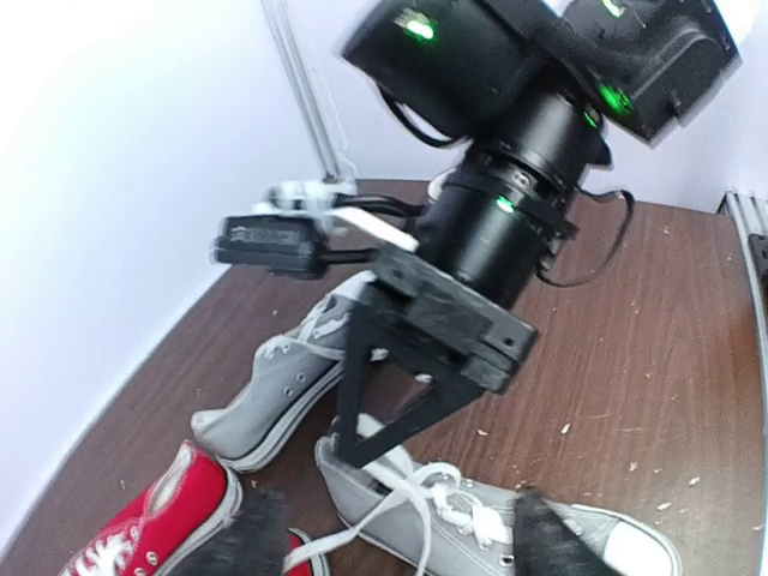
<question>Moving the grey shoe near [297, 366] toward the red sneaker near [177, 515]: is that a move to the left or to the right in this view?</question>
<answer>left</answer>
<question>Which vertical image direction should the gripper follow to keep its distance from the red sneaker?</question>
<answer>up</answer>
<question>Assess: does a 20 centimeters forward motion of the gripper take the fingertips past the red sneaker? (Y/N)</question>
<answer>Y</answer>
